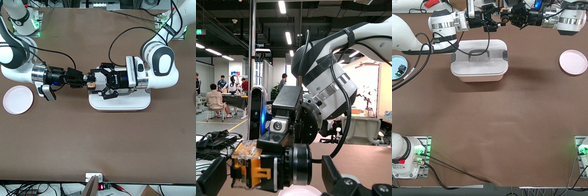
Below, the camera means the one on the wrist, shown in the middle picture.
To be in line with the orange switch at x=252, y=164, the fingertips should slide 0.024 m left.
